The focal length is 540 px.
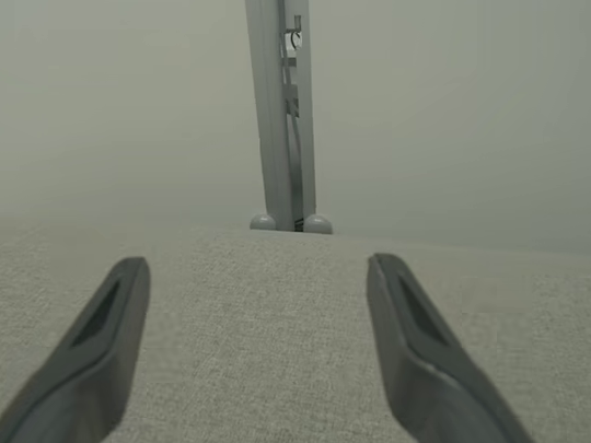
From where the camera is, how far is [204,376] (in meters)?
0.27

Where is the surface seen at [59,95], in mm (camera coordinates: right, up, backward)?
(-334, 178, -738)

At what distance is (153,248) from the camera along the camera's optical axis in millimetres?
410

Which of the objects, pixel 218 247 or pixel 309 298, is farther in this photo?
pixel 218 247

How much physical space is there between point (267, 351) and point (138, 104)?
524 millimetres

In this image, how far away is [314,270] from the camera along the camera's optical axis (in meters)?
0.37

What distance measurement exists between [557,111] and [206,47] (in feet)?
1.32

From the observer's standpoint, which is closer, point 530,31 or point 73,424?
point 73,424

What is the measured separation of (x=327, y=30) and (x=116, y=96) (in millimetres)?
300

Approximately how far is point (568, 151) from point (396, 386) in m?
0.60

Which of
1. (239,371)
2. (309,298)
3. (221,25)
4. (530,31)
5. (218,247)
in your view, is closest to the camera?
(239,371)

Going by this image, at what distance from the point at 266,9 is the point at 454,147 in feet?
0.88

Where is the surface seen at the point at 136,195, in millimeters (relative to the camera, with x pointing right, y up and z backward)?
(-236, 38, -781)

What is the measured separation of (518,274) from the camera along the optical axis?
0.36 metres

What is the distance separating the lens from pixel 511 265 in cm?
37.7

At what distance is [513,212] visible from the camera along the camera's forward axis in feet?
2.15

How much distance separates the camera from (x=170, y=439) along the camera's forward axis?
23.3 cm

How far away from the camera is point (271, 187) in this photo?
722 millimetres

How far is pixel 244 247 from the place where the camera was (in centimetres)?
40.8

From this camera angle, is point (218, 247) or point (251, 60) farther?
point (251, 60)

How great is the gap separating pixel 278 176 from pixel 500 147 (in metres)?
0.27

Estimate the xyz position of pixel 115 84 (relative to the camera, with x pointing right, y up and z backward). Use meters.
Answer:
(-0.243, 0.183, -0.709)

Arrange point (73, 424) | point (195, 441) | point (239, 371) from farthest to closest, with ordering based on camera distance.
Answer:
point (239, 371), point (195, 441), point (73, 424)
